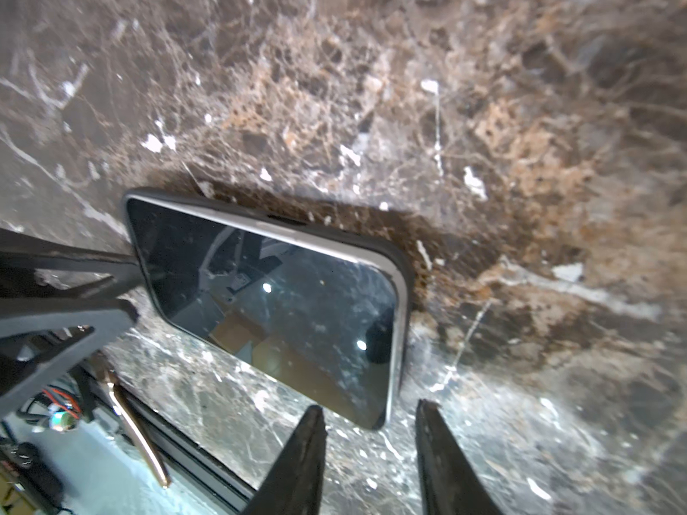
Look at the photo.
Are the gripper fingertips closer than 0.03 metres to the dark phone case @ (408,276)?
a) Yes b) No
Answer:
b)
